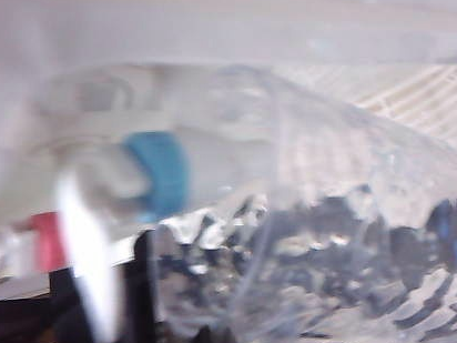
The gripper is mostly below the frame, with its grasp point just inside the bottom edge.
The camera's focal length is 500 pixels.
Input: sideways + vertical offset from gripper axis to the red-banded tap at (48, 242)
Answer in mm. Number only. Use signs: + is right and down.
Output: -78, 62
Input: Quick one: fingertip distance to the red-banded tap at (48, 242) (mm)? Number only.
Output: 133
